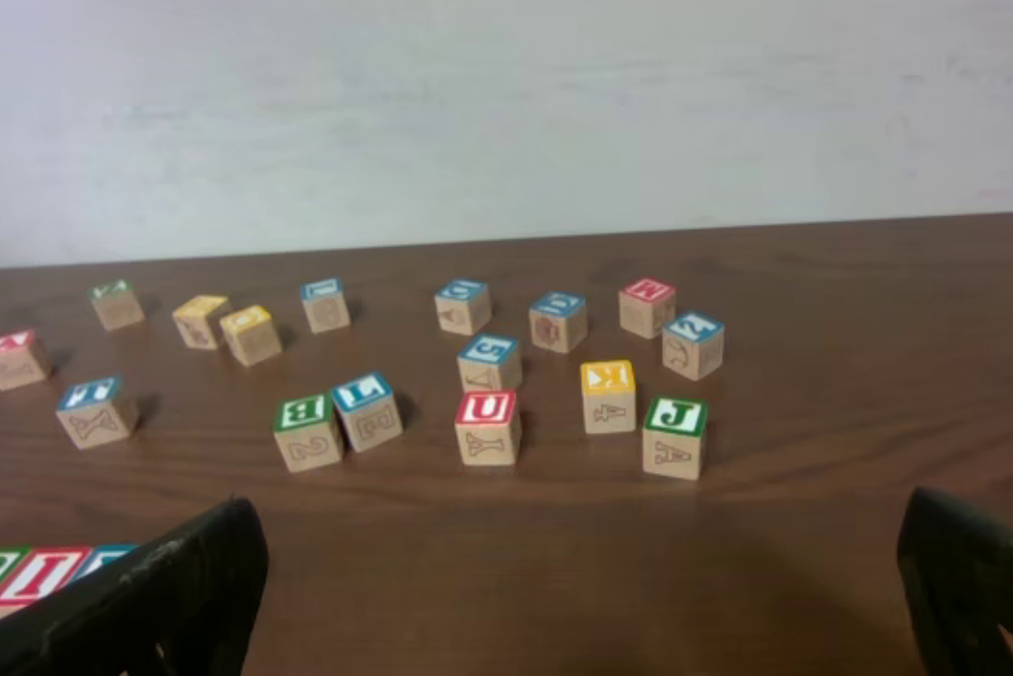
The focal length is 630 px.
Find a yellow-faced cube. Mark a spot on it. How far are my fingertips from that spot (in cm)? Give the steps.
Where the fingertips would meet: at (570, 555), depth ~ 9.5 cm
Yellow-faced cube: at (609, 390), depth ~ 35.3 cm
Forward = object depth - fingertip depth = 35.3 - 9.5 = 25.8 cm
Right of the fingertips ~ 2.2 cm
Down from the fingertips ~ 0.1 cm
Straight-line distance = sqrt(forward**2 + right**2 + down**2) = sqrt(25.8**2 + 2.2**2 + 0.1**2) = 25.9 cm
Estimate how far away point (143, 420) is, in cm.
41.2
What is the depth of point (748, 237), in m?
0.59
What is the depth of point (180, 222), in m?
0.63
